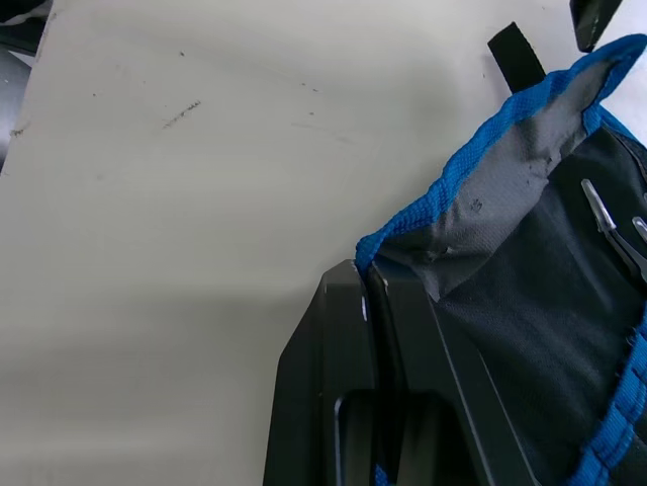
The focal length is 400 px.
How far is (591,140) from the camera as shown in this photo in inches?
7.22

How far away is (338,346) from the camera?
6.2 cm

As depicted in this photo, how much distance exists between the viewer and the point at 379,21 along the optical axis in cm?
17.4

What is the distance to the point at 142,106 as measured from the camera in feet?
0.417

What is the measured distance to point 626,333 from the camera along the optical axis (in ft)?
0.486

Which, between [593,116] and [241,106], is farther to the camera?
[593,116]

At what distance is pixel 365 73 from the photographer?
16.2 cm

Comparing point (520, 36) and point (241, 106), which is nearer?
point (241, 106)

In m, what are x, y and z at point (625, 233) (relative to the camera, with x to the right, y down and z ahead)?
(0.133, -0.003, 0.172)

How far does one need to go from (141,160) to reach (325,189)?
59mm

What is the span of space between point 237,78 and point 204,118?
2.2cm

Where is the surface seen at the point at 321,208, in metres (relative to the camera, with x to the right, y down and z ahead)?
(0.000, -0.011, 0.134)

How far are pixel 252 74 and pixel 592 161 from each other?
0.157 metres

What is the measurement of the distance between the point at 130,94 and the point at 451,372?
0.126m

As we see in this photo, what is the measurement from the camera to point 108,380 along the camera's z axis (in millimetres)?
100

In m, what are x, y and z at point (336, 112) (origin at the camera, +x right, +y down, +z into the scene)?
(0.005, -0.049, 0.151)

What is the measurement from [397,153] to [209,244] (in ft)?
0.248

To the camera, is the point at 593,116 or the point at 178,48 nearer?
the point at 178,48

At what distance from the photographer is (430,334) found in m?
0.064

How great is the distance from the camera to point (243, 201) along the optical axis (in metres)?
0.128

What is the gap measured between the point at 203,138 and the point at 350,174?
0.051 meters
